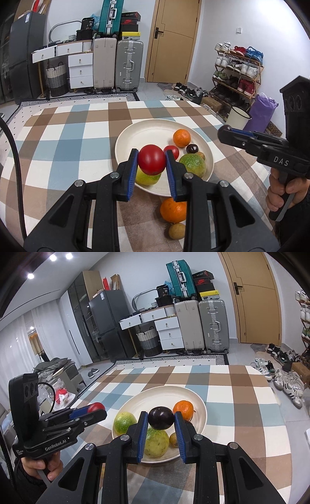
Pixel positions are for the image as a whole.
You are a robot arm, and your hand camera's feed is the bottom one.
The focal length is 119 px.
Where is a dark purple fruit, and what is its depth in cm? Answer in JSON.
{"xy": [160, 417], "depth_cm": 12.5}
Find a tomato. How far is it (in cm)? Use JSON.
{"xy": [96, 406], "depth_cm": 15.9}
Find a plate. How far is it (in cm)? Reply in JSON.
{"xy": [164, 391], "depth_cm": 39.4}
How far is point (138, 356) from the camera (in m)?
2.599
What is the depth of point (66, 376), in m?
1.406
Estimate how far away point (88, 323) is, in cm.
266.7
